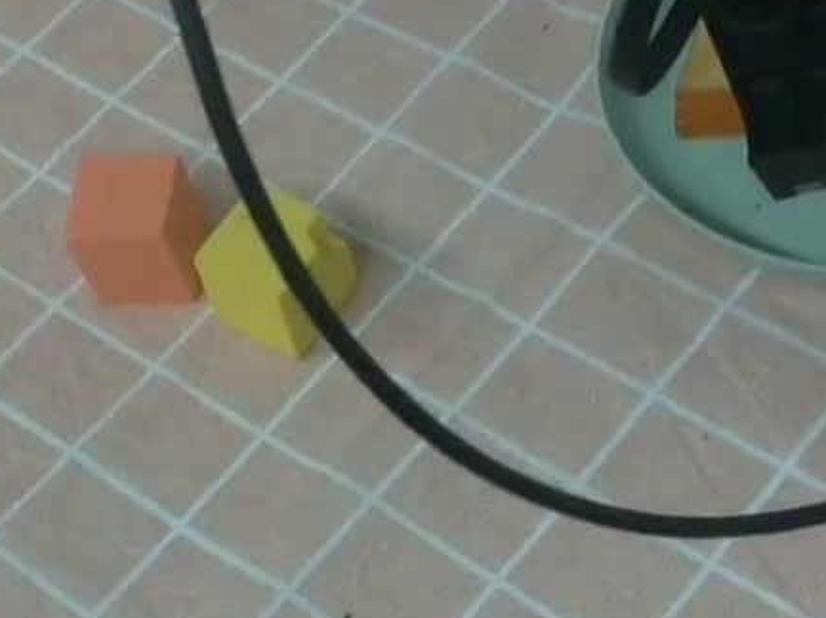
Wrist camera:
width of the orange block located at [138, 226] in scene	47 mm
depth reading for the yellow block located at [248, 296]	548 mm
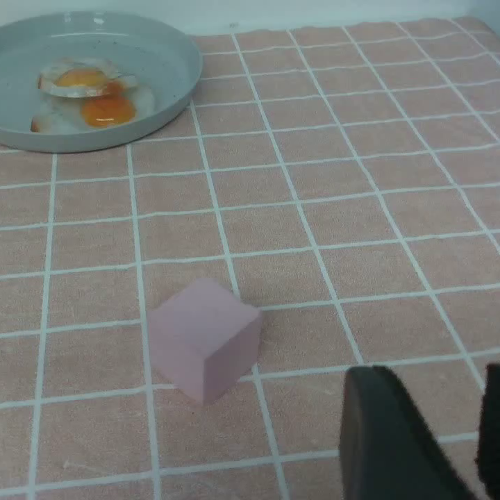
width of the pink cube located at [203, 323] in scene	48 mm
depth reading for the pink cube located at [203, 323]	257 mm
